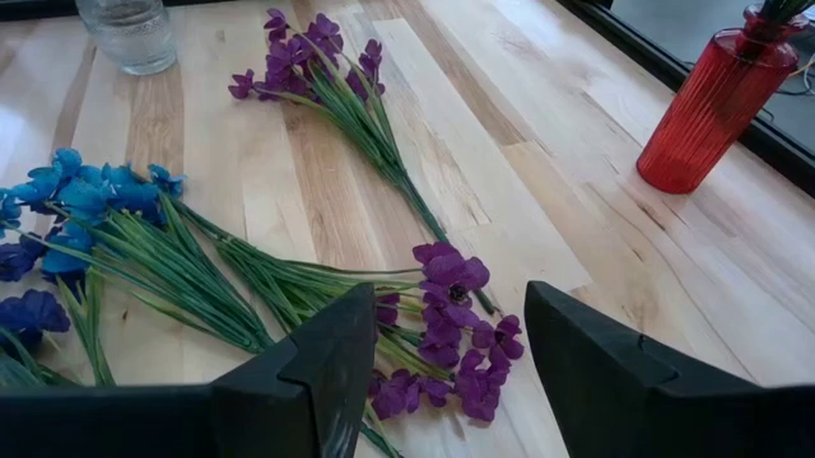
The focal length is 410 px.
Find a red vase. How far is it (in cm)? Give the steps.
Pixel: (748, 61)
Opposite edges: (692, 72), (750, 119)
Size in the image = √((750 - 692)² + (119 - 72)²) = 75 px
Actual size ≈ 5.1 cm
Depth = focal length × actual size / size in the image = 410 × 5.1 / 75 = 27.9 cm
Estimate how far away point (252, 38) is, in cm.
48.3
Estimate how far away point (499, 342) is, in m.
0.235
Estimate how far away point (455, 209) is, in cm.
31.8
